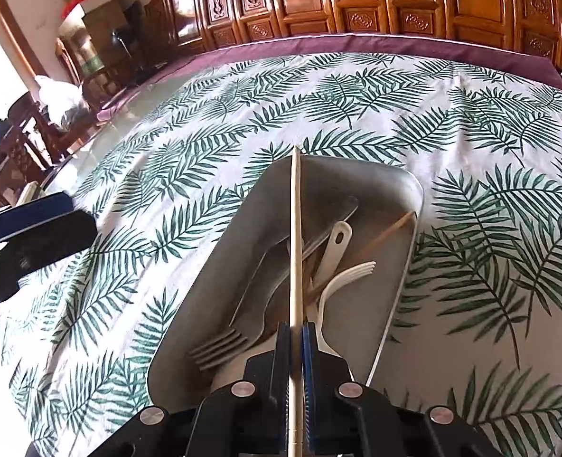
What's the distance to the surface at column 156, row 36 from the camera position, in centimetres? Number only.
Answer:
142.4
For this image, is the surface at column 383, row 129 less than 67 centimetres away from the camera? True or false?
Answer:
True.
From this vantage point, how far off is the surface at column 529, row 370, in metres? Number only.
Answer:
0.124
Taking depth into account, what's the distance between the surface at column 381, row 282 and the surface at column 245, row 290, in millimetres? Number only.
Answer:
102
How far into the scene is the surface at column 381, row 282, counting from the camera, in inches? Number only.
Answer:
7.8
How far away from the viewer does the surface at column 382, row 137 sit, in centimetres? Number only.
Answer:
30.2
